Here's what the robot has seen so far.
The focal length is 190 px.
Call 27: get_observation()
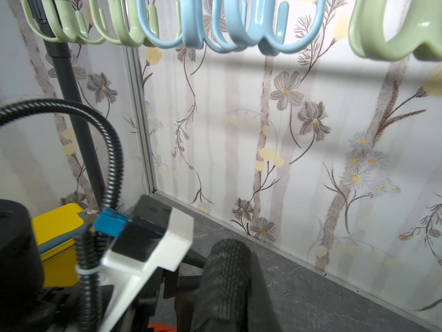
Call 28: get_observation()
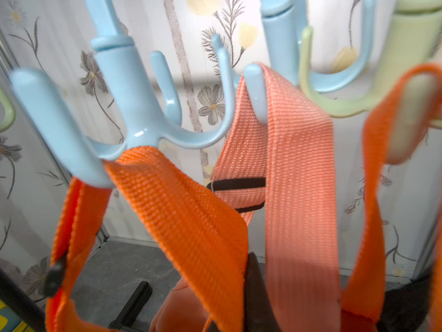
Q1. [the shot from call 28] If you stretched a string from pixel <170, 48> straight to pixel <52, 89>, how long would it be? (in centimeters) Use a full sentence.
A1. distance from pixel <170, 48> to pixel <52, 89> is roughly 49.1 centimetres

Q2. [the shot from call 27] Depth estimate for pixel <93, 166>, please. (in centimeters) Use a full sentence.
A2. Measured from the camera, pixel <93, 166> is 37.1 centimetres away.

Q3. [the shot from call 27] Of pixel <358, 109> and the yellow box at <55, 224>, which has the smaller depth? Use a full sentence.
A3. Depth-wise, of pixel <358, 109> and the yellow box at <55, 224>, the nearer is pixel <358, 109>.

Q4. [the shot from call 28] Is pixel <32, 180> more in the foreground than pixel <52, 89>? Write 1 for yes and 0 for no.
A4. 0

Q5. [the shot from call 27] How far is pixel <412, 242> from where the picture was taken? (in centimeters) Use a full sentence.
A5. From the lens, pixel <412, 242> is about 44.8 centimetres away.

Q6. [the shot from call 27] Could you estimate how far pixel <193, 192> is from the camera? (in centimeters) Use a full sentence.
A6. From the lens, pixel <193, 192> is about 87.0 centimetres away.

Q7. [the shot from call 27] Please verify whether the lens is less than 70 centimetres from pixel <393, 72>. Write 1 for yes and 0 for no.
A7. 1

